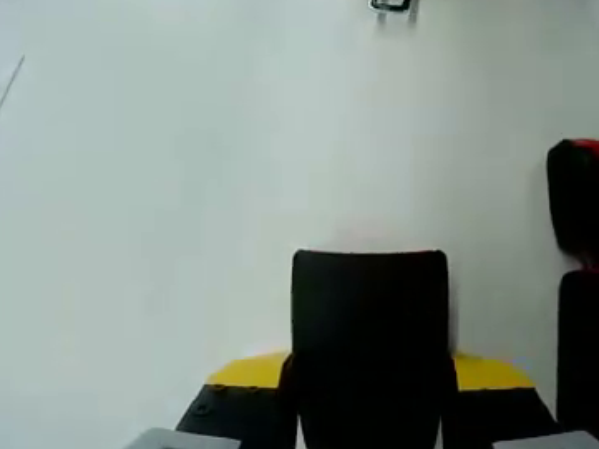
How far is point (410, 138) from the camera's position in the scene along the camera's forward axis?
0.145 metres

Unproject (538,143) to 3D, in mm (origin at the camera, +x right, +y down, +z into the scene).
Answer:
(109, -36, 131)

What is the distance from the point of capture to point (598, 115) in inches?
4.95

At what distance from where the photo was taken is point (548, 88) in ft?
0.443

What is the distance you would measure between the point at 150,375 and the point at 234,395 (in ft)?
0.295

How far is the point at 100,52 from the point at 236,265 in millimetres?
199

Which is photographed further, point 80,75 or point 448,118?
point 80,75

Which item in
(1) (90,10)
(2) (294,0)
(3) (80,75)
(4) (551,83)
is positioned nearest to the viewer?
(4) (551,83)

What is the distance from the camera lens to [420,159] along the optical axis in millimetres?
142

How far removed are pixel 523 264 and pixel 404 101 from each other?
3.58 inches

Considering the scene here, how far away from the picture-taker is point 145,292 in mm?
157

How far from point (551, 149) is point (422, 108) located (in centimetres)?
6.3

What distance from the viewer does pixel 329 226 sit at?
145mm

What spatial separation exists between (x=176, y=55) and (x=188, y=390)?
182 millimetres

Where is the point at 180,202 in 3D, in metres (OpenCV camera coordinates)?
(-0.058, -0.009, 0.163)

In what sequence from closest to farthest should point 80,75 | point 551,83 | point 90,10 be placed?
point 551,83 → point 80,75 → point 90,10

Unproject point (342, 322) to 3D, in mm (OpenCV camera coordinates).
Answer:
(12, 30, 104)

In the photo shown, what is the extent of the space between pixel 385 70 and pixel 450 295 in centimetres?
11.0

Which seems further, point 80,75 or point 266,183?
point 80,75

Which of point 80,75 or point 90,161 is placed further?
point 80,75

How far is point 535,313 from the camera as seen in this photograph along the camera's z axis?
0.117 metres

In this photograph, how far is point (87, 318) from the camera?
0.162 m

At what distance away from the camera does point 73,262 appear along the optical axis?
17.1 cm
